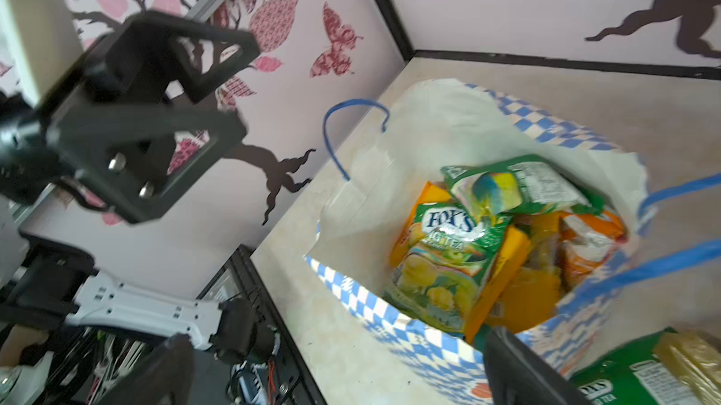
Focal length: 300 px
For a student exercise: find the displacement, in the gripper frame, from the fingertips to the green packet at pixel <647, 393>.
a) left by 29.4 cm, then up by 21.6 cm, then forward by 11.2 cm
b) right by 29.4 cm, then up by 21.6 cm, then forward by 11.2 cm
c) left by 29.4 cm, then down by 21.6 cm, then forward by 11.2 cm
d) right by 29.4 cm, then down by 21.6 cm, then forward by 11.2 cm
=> d) right by 29.4 cm, then down by 21.6 cm, then forward by 11.2 cm
